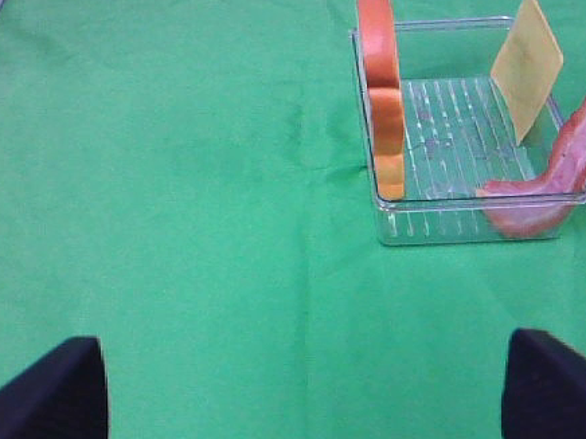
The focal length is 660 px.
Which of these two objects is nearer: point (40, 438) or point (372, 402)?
point (40, 438)

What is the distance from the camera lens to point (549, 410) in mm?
102

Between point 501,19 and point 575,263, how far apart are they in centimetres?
20.8

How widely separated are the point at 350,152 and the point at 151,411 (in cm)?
23.6

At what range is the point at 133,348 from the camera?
1.322ft

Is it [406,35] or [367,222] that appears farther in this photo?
[406,35]

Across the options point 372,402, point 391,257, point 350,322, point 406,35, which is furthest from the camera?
point 406,35

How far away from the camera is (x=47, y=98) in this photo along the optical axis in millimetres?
551

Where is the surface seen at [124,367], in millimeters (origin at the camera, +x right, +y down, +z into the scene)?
(-99, 87, 396)

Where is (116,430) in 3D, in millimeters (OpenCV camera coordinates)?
(-97, 116, 372)

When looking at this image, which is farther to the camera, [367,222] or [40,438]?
[367,222]

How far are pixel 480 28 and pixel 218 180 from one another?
0.243m

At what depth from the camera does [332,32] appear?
597 millimetres

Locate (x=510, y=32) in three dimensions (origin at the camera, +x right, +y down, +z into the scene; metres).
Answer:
(0.165, -0.142, 0.503)

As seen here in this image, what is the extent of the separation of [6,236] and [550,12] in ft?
1.641

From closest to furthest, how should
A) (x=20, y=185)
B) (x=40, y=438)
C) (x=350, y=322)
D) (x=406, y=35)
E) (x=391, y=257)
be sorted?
(x=40, y=438) → (x=350, y=322) → (x=391, y=257) → (x=20, y=185) → (x=406, y=35)

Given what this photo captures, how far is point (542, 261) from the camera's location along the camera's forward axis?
433mm

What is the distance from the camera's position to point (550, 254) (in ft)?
1.430

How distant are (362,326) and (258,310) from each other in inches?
2.56

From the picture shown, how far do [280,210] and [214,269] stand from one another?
0.214 feet

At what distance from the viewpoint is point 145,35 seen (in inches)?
23.72

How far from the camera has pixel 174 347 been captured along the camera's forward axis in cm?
40.3

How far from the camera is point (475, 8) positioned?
2.018 feet
